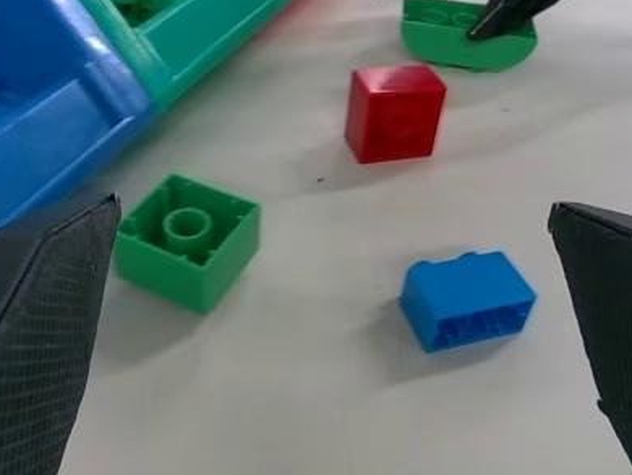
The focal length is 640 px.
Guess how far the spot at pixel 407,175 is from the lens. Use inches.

10 inches

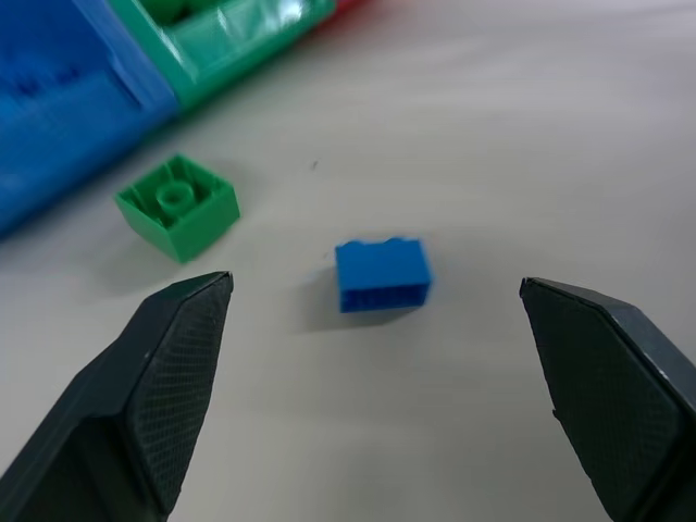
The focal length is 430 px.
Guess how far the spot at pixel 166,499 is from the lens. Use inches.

3 inches

